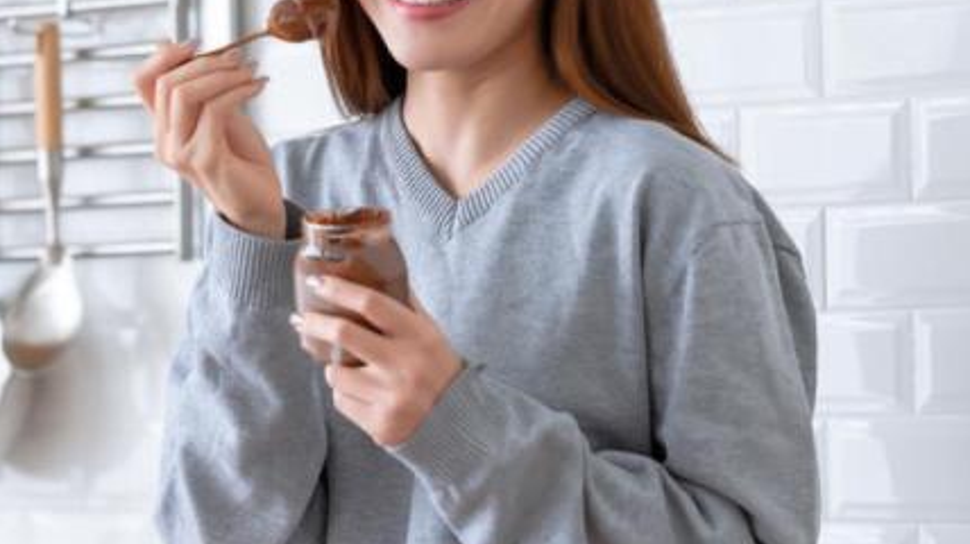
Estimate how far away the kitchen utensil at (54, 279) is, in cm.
263.1
